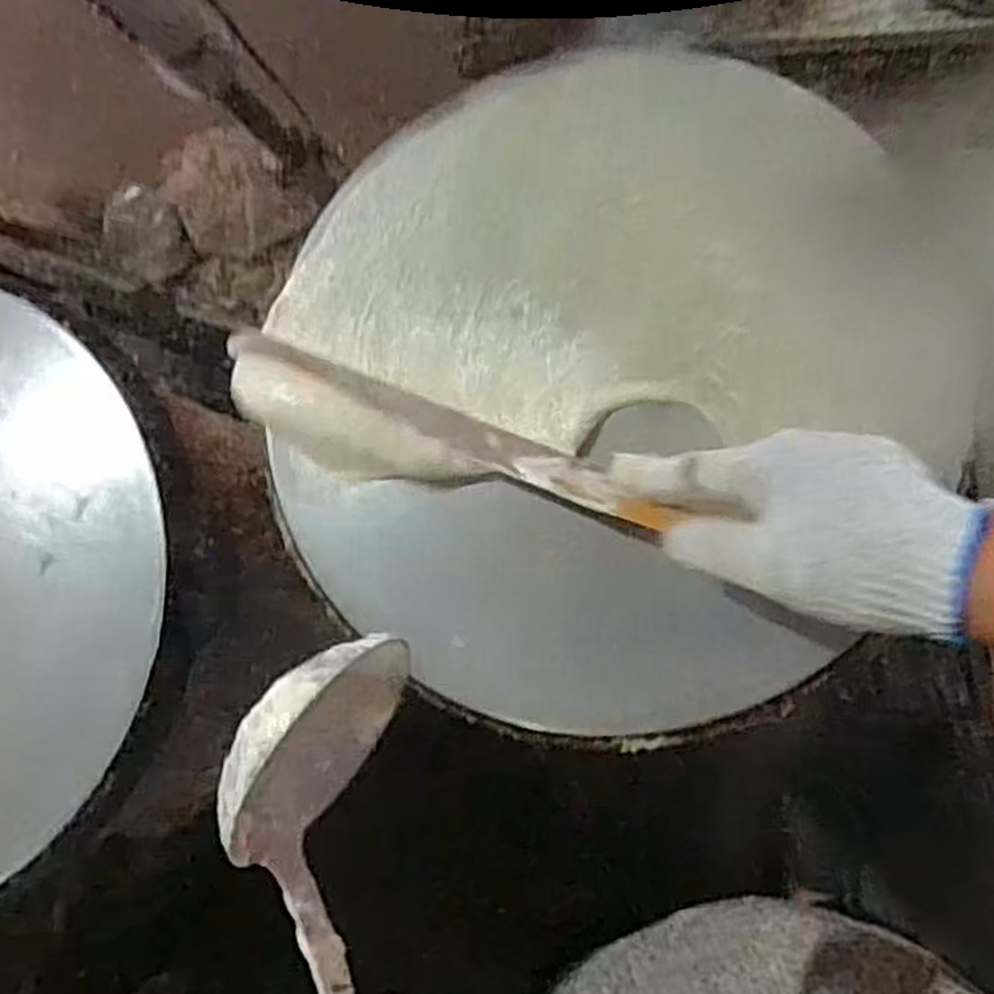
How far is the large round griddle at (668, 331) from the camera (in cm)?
47.7
